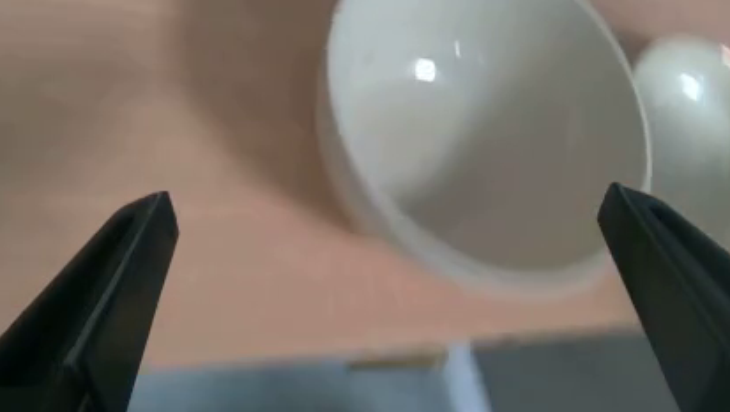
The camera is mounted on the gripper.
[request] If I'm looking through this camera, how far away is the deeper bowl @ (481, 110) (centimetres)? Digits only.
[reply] 30.2
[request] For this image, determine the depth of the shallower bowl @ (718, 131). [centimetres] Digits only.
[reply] 39.2
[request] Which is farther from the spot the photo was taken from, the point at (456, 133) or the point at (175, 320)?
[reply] point at (456, 133)
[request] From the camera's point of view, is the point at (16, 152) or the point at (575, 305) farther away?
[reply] point at (575, 305)
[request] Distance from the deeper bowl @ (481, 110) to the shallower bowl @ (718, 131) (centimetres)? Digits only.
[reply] 19.8
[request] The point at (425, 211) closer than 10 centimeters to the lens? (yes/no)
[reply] no
